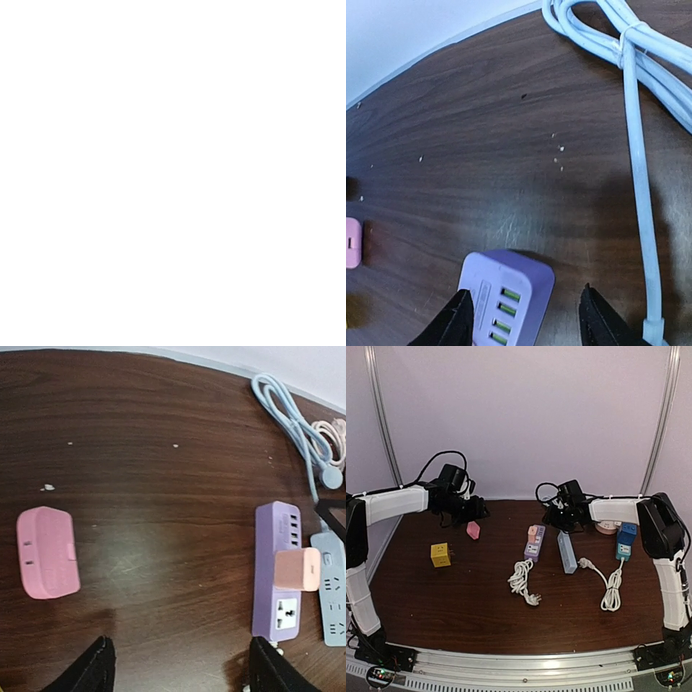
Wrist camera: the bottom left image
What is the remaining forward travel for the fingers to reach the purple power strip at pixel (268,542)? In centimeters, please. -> About 17.1cm, forward only.
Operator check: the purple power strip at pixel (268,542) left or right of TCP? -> That's right.
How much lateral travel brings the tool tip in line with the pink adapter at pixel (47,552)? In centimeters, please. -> 9.1cm left.
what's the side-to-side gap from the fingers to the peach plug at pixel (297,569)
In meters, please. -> That's 0.112m right.
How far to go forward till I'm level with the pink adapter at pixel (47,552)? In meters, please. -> Around 0.068m to go.
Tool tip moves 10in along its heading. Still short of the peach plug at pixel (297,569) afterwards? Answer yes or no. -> no
